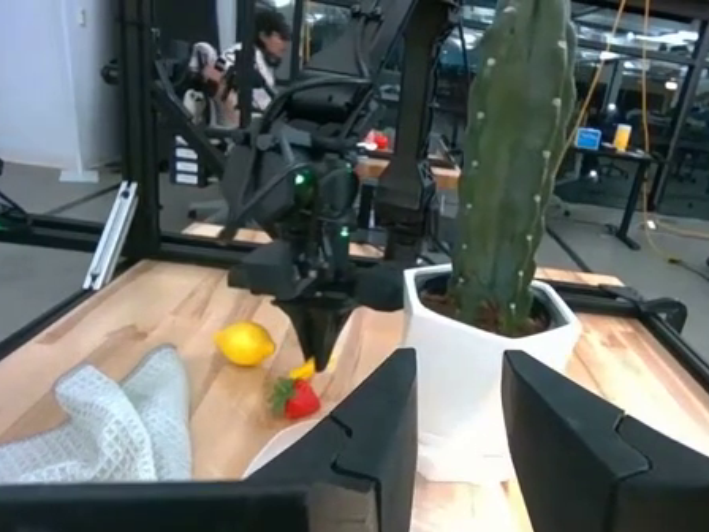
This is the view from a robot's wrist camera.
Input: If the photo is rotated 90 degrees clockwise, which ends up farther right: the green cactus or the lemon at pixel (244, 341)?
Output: The green cactus.
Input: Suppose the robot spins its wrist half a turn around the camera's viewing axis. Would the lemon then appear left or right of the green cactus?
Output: Right.
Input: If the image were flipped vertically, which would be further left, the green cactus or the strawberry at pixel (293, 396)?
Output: The strawberry.
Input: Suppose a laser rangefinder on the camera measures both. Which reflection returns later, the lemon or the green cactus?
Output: The lemon.
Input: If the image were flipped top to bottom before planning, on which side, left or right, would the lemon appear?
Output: Left.
